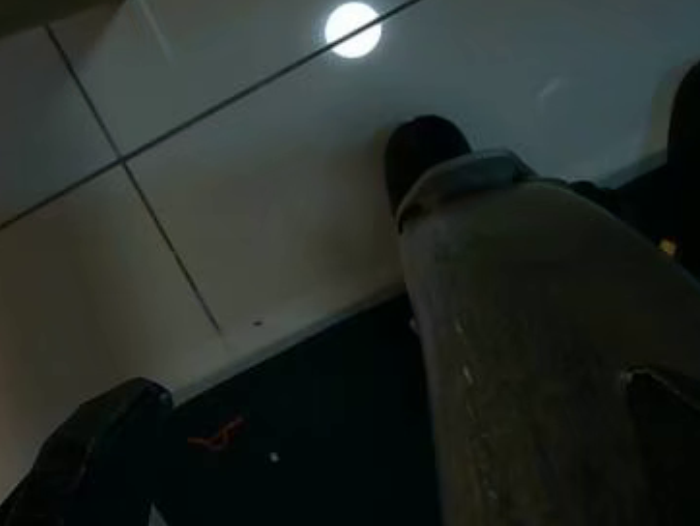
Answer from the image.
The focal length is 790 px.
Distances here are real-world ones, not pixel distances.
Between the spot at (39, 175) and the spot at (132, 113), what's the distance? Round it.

0.09 m.

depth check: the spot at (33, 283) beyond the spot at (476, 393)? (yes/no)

Yes.

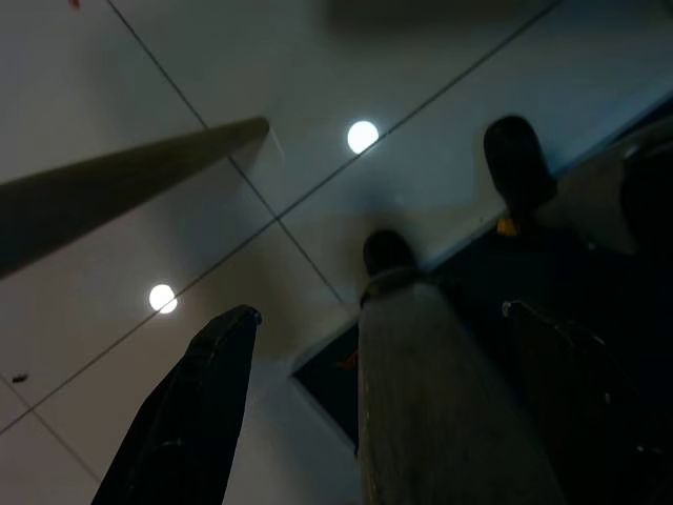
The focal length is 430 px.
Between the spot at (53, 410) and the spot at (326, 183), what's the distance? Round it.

0.60 m.

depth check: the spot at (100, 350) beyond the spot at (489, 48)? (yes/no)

Yes.

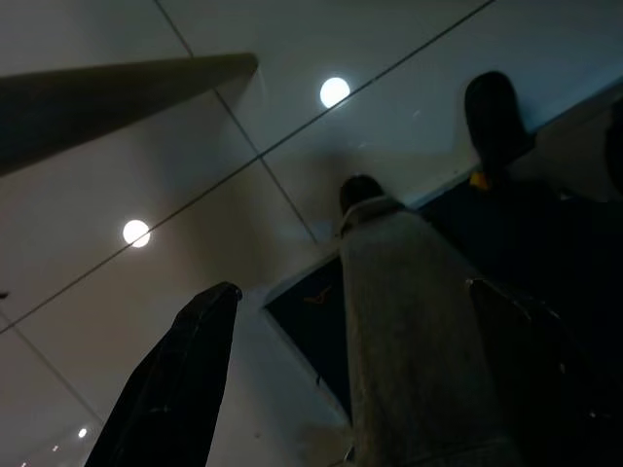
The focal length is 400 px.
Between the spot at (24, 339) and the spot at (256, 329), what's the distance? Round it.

0.42 m.

